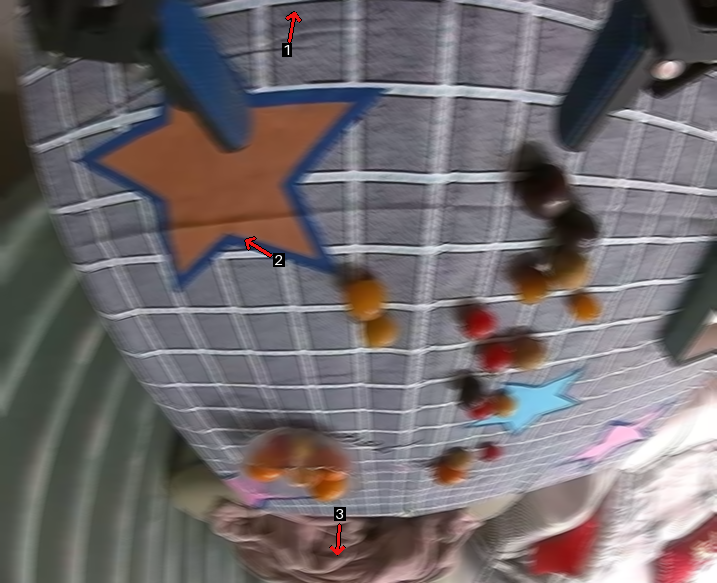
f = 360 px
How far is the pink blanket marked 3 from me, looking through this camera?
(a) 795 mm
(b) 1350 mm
a
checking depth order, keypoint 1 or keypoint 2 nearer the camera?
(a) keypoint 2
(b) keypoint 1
b
